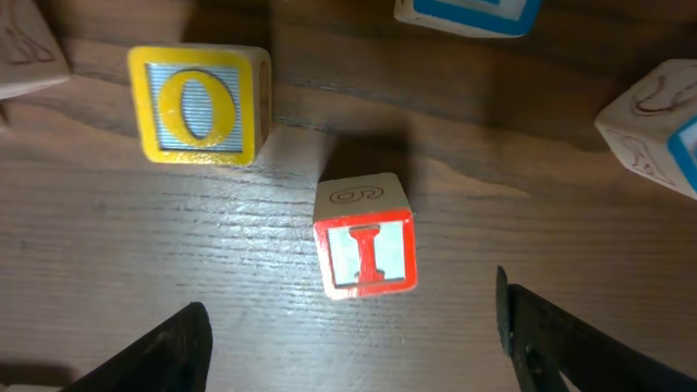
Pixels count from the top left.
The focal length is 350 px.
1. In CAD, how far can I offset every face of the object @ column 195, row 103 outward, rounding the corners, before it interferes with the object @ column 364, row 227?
Around 24 mm
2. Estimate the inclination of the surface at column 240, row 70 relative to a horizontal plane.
Around 3°
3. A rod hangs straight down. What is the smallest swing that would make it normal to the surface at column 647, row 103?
Around 88°
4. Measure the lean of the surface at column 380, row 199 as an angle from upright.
Around 0°
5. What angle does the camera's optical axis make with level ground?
Around 65°
